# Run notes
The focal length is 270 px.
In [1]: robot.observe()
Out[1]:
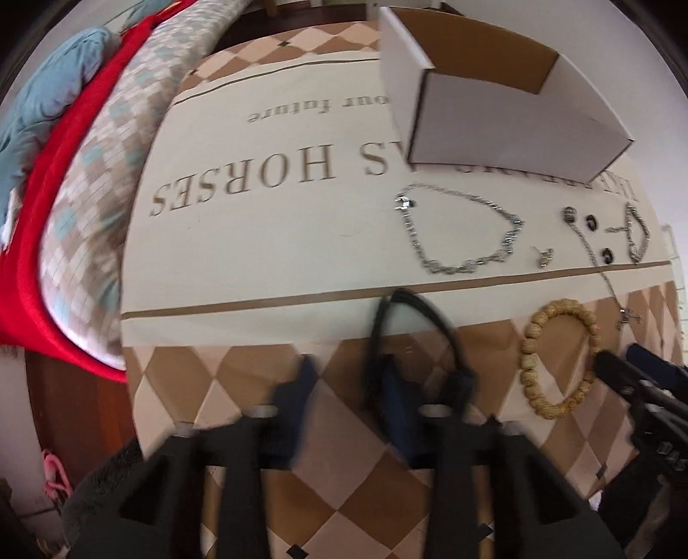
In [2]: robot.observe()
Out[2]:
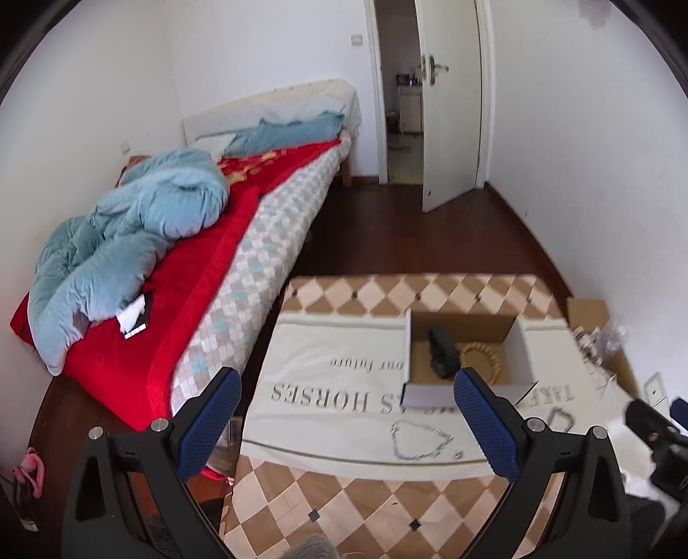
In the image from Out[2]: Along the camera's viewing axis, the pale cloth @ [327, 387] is 37.3 cm out.
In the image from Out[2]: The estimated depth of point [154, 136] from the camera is 151.4 cm.
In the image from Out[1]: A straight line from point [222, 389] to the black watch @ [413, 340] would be 10.7 cm long.
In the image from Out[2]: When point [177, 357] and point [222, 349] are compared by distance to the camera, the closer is point [177, 357].
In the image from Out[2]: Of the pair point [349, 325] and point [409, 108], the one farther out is point [409, 108].
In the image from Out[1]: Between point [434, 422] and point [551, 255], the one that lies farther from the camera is point [551, 255].
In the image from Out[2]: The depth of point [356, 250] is 143.1 cm.
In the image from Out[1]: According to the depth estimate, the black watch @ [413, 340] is 13.0 cm from the camera.
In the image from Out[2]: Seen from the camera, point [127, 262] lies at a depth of 47.7 cm.
